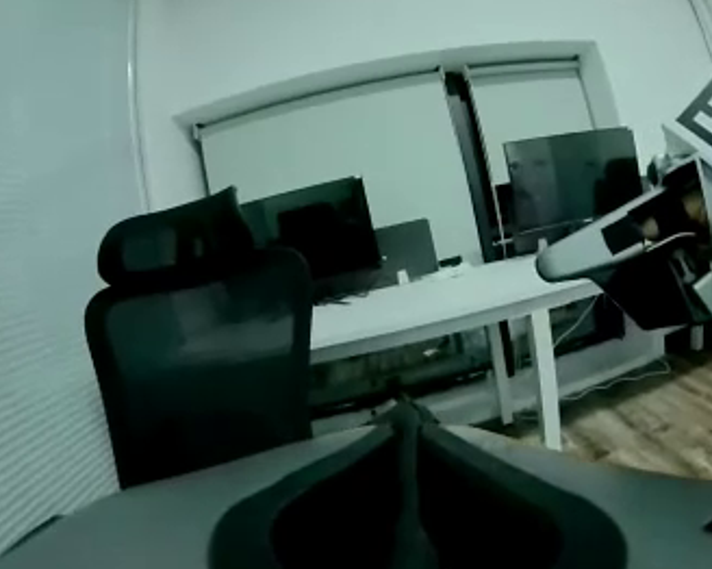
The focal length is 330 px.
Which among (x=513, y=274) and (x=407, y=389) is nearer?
(x=513, y=274)

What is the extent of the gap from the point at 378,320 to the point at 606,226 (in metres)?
0.836

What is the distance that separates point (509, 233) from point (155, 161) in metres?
1.876

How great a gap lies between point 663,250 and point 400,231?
4.411 ft

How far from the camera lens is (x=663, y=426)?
0.992 m

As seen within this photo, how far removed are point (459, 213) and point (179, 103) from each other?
167.6 centimetres

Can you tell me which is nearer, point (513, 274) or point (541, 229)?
point (513, 274)

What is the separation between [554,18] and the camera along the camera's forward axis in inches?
53.52

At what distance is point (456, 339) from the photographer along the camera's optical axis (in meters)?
1.967

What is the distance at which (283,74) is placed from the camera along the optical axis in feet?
5.017

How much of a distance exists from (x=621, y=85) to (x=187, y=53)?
2576 mm

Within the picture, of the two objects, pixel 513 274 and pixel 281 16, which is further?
pixel 281 16

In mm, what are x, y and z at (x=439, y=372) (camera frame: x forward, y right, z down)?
(2017, 525, 570)

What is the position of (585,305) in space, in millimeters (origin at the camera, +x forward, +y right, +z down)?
(1763, 1437, 149)

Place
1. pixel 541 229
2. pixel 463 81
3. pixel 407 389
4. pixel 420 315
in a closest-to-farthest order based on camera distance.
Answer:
pixel 420 315, pixel 541 229, pixel 463 81, pixel 407 389

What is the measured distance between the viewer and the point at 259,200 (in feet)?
4.460

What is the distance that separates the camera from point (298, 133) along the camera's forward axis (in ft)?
5.664

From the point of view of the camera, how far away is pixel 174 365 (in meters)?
0.654

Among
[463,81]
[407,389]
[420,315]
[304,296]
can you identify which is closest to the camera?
[304,296]

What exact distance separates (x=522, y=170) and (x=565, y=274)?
130.1 centimetres

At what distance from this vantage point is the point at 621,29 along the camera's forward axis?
131.0 centimetres

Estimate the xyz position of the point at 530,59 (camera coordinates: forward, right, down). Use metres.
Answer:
(1.568, 1.042, -1.394)

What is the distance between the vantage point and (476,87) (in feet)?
5.352
